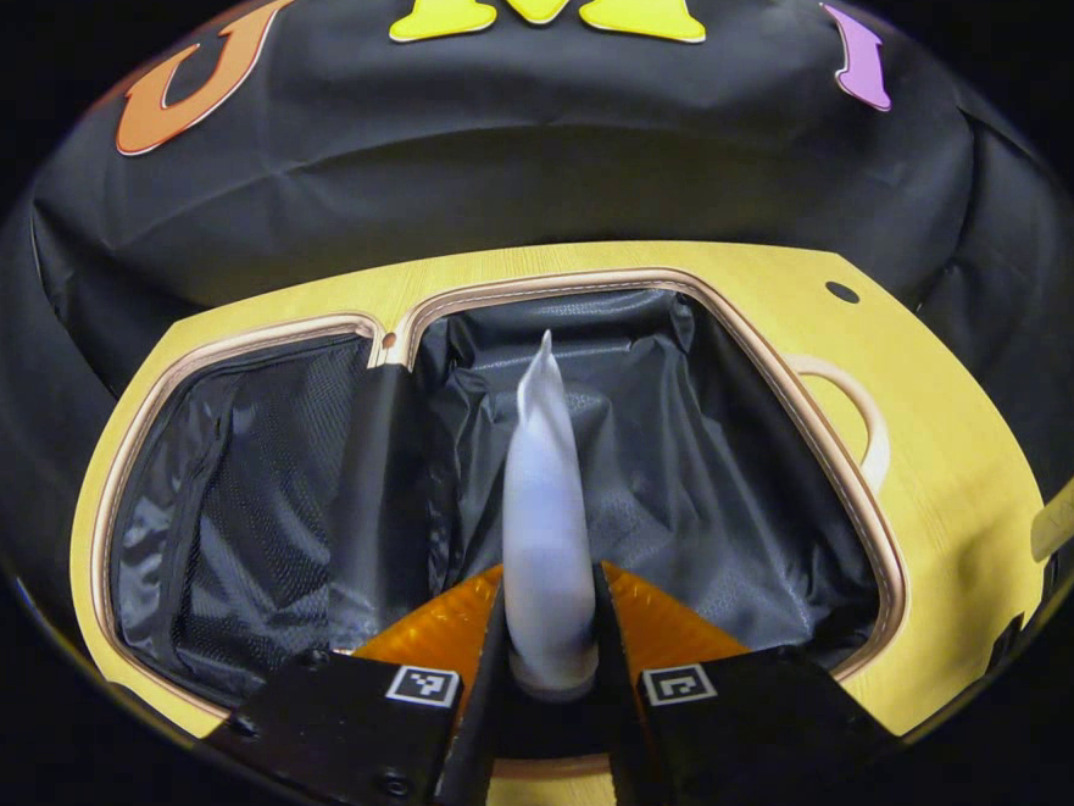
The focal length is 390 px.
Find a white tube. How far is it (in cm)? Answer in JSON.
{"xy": [546, 512], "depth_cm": 13.3}
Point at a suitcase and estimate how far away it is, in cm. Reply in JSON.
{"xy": [805, 365], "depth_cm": 30.6}
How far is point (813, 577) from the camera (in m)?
0.153
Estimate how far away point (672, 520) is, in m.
0.200
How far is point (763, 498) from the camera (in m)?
0.191
